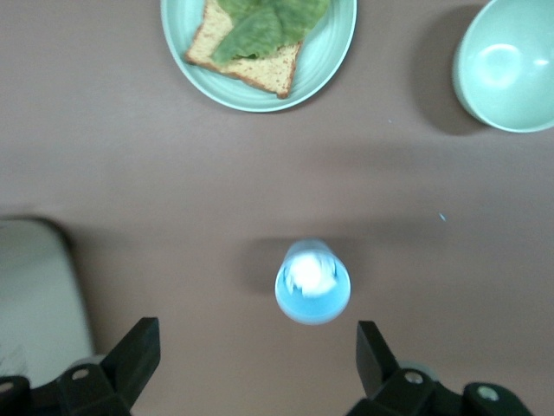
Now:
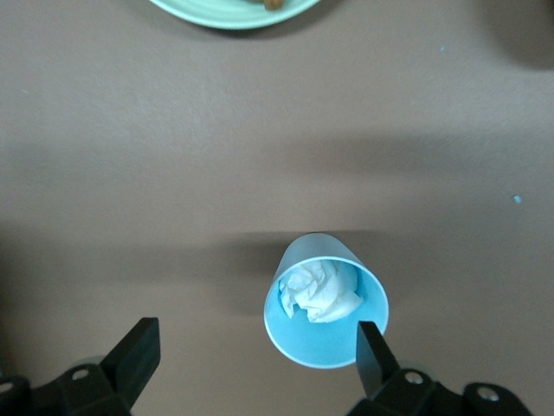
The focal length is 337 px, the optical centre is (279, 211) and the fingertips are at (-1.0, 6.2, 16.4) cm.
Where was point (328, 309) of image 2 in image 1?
[315, 289]
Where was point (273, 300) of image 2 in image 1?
[280, 281]
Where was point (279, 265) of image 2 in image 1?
[283, 262]
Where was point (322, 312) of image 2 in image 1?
[311, 290]
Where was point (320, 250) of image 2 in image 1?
[311, 247]
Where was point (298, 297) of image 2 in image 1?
[295, 282]
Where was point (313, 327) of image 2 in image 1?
[306, 301]
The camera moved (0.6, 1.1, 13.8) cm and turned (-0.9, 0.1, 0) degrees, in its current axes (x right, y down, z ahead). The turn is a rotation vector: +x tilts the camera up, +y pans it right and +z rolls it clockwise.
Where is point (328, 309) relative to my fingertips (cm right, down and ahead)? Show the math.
Same point in image 1: (315, 289)
Lens distortion: small
Corrected for the turn = (315, 289) rotated by (0.9, -0.1, 0) degrees = (314, 283)
Disparity in y = 283 - 309 = -26 px
Pixels from centre = 283 - 211 = 72 px
Depth = (focal length × move down - pixels from centre × move ahead) / disparity = (337 × 1.1 - 72 × 13.8) / (-26) = (370.7 - 993.6) / (-26) = -622.9 / (-26) = 24.0 cm
Right of the camera = (x - centre x) × depth / focal length = (328 - 279) × 24.0 / 337 = 3.5 cm
Down from the camera = (y - centre y) × depth / focal length = (309 - 211) × 24.0 / 337 = 7.0 cm
Offset = (right, down, depth) - fingertips = (3.5, 7.0, 24.0) - (-1.0, 6.2, 16.4) = (4.5, 0.8, 7.6) cm
Between the fingers? no
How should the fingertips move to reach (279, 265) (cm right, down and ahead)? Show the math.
Same point in image 1: (283, 262)
Lens distortion: small
Corrected for the turn = (283, 262) rotated by (0.9, -0.1, 0) degrees = (282, 257)
Disparity in y = 257 - 265 = -8 px, too small to triangulate
Depth ≈ 26.0 cm
Right of the camera = (x - centre x) × depth / focal length = (279 - 279) × 26.0 / 337 = 0.0 cm
Down from the camera = (y - centre y) × depth / focal length = (265 - 211) × 26.0 / 337 = 4.2 cm
Offset = (right, down, depth) - fingertips = (0.0, 4.2, 26.0) - (-1.0, 6.2, 16.4) = (1.0, -2.0, 9.6) cm
Between the fingers? no
